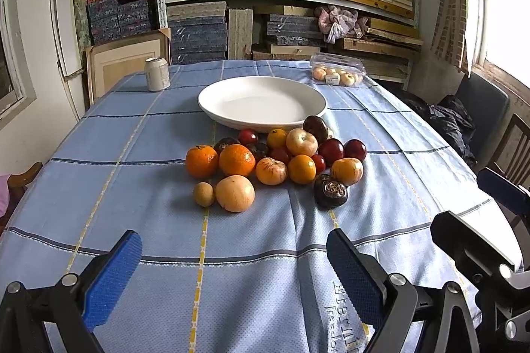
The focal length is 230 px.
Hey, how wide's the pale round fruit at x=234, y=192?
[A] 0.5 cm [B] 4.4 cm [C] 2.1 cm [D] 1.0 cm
B
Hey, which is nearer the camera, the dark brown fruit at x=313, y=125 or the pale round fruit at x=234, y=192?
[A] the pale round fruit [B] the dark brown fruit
A
